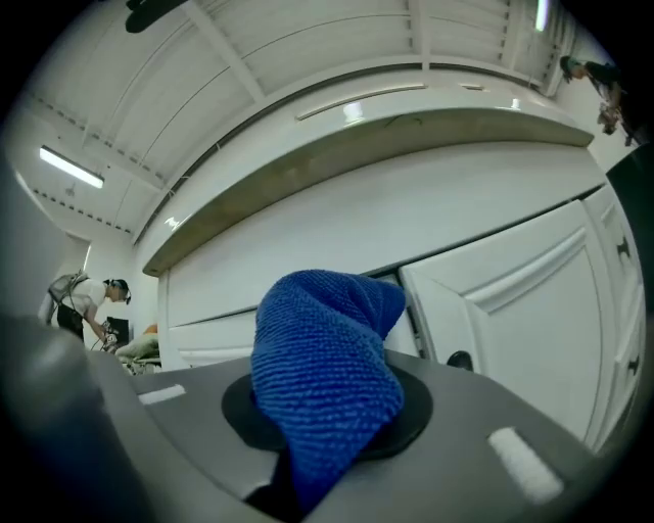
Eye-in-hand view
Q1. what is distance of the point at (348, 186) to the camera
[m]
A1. 0.123 m

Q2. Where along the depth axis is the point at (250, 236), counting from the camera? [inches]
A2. 5.4 in

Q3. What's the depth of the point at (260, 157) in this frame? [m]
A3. 0.108 m

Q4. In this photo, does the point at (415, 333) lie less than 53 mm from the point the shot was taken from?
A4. no

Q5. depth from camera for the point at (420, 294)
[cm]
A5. 8.9 cm

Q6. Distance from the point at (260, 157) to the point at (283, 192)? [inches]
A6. 1.4 in

